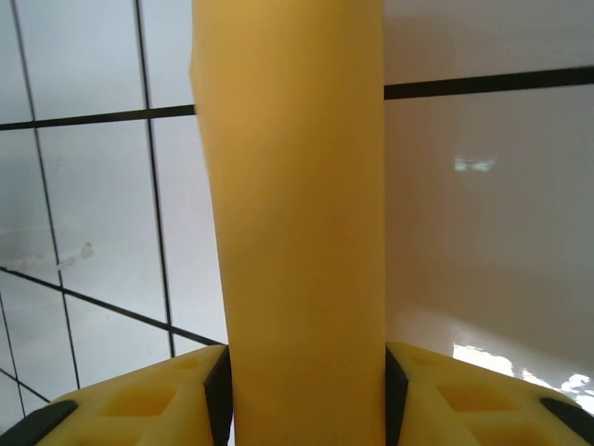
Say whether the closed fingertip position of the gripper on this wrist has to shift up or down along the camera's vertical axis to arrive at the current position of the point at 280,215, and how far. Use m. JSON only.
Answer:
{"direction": "up", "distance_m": 0.037}

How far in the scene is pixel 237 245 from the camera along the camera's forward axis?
7.7cm

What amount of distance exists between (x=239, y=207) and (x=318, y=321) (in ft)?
0.093

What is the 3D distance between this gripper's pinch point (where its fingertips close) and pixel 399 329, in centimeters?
3.8

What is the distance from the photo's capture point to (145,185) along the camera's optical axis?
0.166 m

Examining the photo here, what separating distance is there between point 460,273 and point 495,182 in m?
0.027

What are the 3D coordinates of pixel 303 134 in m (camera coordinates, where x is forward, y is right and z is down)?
(0.068, 0.001, -0.017)

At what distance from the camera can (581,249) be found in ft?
0.286

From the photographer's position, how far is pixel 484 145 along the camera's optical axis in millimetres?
93

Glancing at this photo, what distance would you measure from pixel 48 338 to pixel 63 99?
166 mm

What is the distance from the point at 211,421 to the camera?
0.259ft

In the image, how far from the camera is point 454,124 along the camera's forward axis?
96 mm

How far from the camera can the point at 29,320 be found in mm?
264

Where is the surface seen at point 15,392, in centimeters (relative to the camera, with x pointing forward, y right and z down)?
(30.8, -23.9, 14.0)

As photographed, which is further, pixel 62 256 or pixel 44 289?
pixel 44 289

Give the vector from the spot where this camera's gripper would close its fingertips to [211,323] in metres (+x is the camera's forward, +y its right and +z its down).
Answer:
(0.068, -0.040, 0.008)

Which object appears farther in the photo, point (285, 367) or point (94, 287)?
point (94, 287)

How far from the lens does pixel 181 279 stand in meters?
0.166

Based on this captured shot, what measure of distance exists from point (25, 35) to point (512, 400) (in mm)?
259

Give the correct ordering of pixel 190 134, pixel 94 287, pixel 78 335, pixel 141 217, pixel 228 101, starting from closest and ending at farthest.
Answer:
1. pixel 228 101
2. pixel 190 134
3. pixel 141 217
4. pixel 94 287
5. pixel 78 335

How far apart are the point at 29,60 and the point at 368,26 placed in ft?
0.684

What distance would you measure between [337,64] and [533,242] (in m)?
0.067

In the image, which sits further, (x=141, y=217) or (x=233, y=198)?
(x=141, y=217)

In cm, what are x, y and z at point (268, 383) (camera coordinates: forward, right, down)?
(8.0, -0.6, 3.4)

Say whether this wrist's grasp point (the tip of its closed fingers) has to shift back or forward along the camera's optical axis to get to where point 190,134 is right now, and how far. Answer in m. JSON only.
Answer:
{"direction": "forward", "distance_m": 0.052}

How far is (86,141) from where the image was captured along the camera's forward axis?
0.183m

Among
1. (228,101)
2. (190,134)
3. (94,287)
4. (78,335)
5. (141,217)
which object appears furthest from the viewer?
(78,335)
